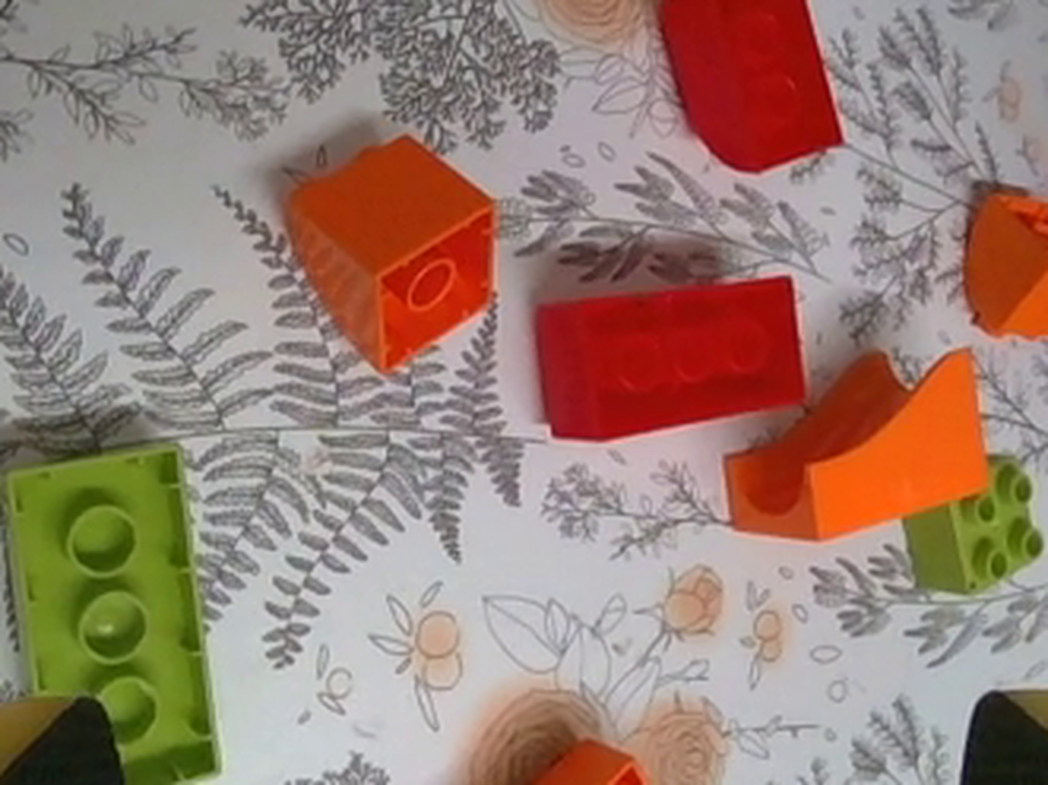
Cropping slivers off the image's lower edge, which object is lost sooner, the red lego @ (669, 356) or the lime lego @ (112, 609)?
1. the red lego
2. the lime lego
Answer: 2.
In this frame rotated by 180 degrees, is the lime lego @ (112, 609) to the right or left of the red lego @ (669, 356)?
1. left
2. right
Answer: 2.
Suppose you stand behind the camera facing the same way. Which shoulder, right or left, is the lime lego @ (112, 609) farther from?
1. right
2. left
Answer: 1.
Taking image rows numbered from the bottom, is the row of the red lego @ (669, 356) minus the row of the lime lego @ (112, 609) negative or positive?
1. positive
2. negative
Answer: 1.
